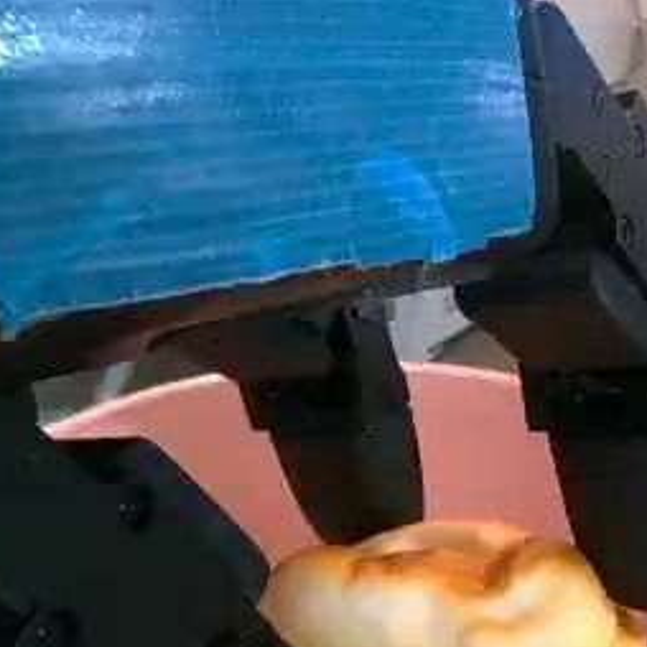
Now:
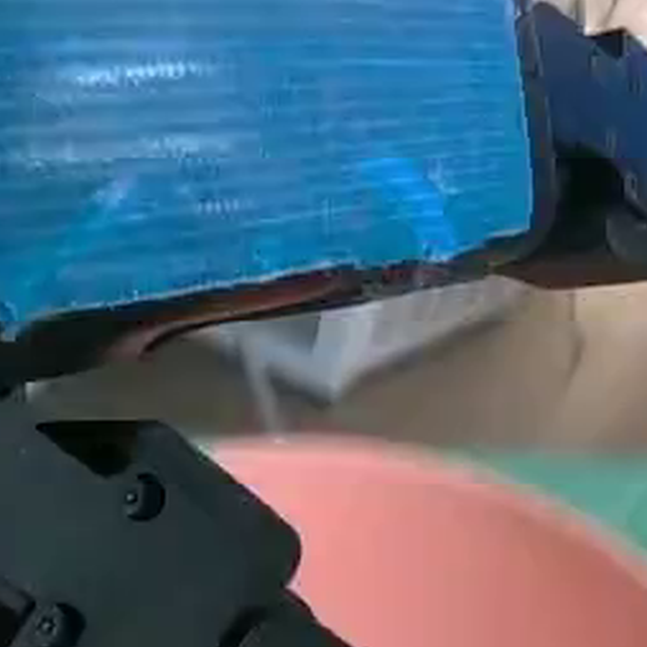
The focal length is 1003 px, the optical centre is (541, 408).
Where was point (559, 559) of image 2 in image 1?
hidden
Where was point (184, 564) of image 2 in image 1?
on the gripper
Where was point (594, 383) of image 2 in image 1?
out of view
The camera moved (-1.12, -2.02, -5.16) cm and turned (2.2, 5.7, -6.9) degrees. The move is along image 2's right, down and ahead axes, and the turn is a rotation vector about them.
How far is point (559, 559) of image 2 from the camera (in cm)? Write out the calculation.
Same point in image 1: hidden, so can't triangulate
Estimated depth ~ 30.5 cm
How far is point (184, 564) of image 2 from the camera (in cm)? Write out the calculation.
Same point in image 1: it moves with the camera, so can't triangulate
Estimated depth ~ 8.4 cm
